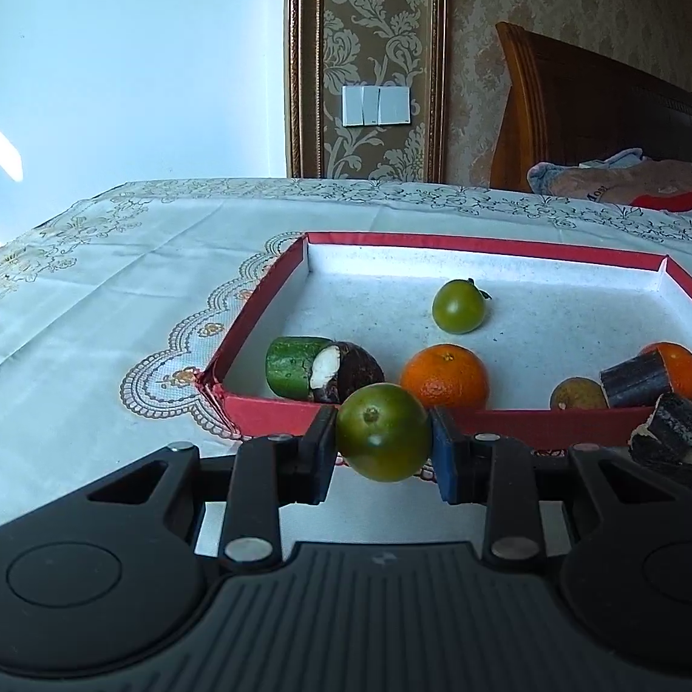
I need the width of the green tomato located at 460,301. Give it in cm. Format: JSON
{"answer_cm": 3.3}
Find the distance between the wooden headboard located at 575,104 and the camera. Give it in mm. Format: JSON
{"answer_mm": 1247}
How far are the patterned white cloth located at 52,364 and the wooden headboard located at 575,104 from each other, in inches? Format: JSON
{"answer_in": 57.8}
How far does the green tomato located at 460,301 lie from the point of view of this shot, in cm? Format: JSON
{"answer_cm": 28.2}
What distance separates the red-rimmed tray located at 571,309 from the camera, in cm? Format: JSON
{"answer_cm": 32.3}
